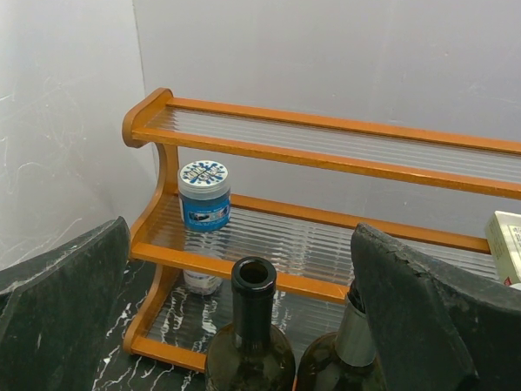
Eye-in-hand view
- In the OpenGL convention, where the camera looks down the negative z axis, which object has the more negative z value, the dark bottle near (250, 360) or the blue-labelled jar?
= the blue-labelled jar
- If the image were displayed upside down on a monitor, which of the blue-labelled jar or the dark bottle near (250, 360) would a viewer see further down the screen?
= the blue-labelled jar
